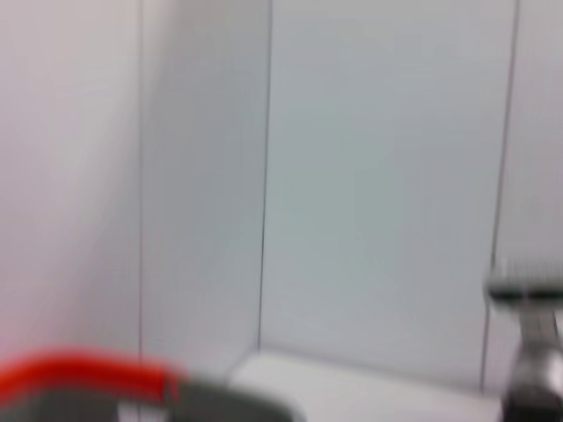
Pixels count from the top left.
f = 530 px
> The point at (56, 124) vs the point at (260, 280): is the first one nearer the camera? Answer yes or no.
yes
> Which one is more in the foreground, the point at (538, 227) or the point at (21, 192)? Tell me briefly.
the point at (21, 192)
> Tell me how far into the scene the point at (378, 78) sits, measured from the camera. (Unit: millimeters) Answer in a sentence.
It's 860 mm away.
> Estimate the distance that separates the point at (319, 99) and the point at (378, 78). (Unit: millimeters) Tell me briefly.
Approximately 101 mm.
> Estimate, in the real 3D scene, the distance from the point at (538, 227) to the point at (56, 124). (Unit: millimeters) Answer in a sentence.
They're about 688 mm apart.
